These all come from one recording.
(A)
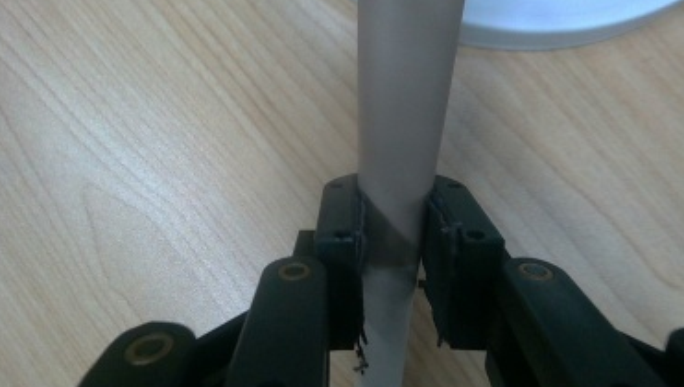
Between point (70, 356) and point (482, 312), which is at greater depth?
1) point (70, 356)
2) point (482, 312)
1
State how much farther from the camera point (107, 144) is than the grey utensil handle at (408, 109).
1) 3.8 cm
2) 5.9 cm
2
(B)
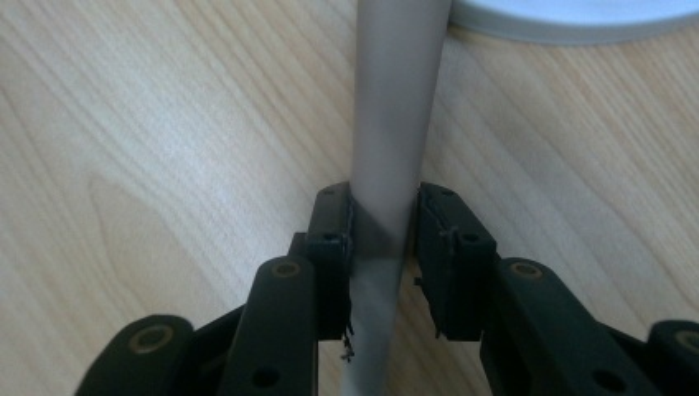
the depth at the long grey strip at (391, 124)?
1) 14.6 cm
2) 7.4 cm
2
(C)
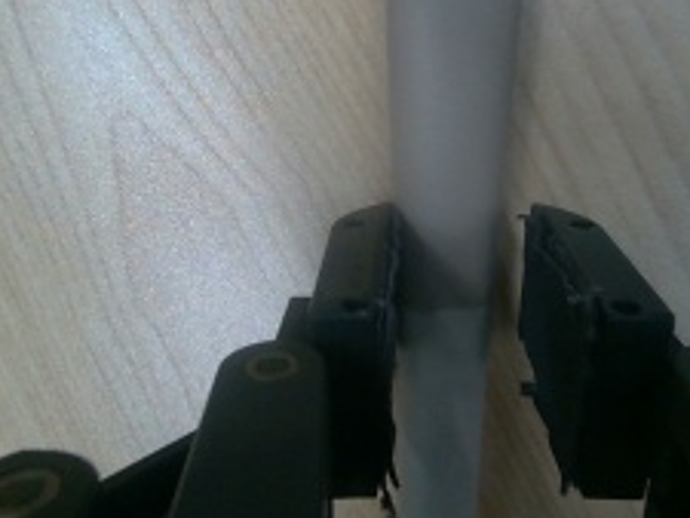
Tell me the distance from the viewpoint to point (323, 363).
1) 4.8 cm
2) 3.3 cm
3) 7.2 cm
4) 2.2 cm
3
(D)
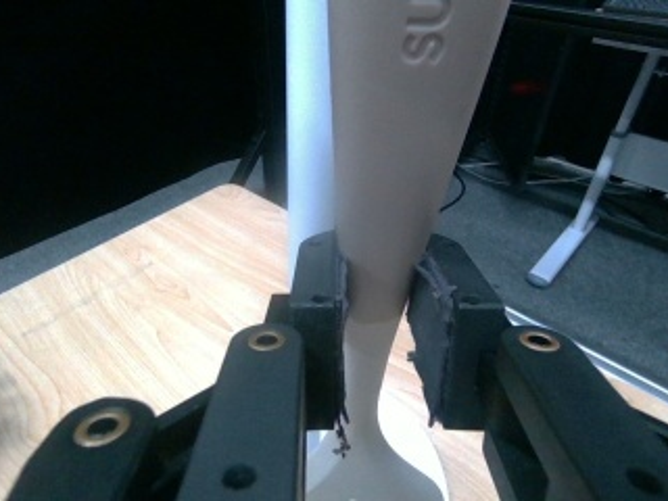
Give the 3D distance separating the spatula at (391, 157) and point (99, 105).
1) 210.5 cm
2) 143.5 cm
2
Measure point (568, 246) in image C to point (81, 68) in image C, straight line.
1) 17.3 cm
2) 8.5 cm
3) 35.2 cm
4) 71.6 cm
2
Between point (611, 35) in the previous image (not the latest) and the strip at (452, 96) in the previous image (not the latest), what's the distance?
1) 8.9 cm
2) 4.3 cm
2
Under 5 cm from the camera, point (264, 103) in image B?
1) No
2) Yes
1
